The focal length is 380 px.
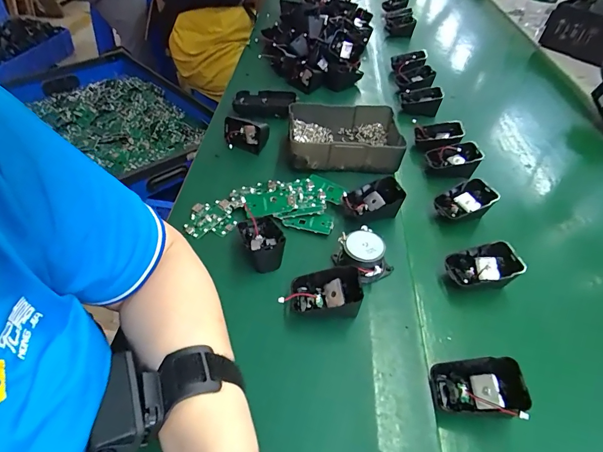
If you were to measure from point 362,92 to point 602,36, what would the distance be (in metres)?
0.539

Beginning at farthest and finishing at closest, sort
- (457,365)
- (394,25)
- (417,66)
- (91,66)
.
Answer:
1. (91,66)
2. (394,25)
3. (417,66)
4. (457,365)

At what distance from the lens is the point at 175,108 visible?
1078 millimetres

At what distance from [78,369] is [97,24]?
6.414 ft

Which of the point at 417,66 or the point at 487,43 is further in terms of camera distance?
the point at 487,43

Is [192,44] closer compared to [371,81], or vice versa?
[371,81]

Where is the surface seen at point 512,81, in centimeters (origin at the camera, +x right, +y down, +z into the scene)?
(61.3, -42.1, 114.9)

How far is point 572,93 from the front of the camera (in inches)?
35.83

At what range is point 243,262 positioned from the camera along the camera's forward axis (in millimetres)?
435

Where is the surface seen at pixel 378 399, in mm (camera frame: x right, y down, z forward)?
(65, 149, 328)

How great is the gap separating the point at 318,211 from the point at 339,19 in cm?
52.2

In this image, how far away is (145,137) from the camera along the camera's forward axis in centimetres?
98.8

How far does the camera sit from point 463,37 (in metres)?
1.260

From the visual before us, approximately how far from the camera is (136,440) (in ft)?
0.712

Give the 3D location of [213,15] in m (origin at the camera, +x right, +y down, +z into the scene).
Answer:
(-0.284, -0.672, 1.185)

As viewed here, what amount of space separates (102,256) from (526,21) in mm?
1296

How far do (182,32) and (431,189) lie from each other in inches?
40.98

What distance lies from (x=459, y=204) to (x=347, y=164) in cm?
15.5

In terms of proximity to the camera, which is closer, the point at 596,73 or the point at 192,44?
the point at 596,73

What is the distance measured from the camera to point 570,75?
883mm

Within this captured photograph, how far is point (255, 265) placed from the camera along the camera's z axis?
42.7cm

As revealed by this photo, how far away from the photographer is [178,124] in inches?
39.81

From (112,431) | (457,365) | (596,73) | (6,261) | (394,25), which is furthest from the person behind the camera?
(394,25)
